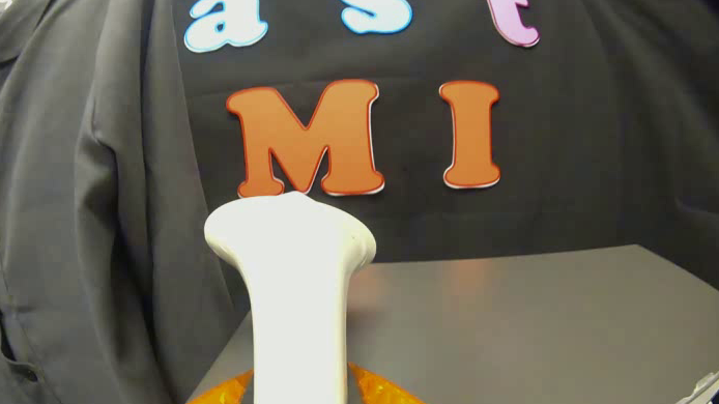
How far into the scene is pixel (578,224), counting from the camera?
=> ~912 mm
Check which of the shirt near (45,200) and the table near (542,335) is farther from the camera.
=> the table
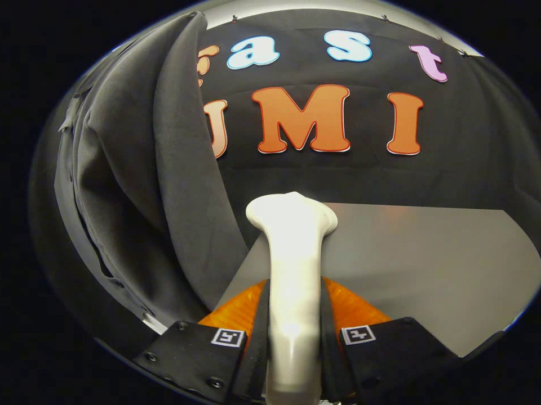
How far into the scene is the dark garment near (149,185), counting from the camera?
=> ~111 mm
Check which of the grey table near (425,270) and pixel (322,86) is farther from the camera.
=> pixel (322,86)
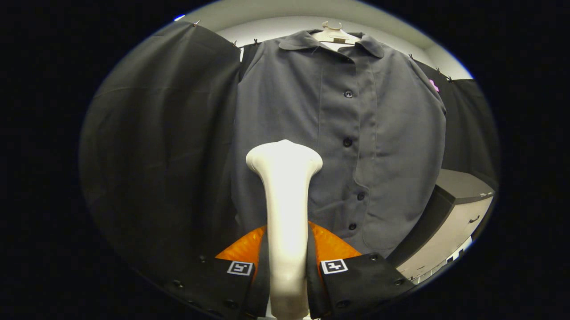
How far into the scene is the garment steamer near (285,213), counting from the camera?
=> ~117 mm
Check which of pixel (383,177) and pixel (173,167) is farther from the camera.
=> pixel (173,167)
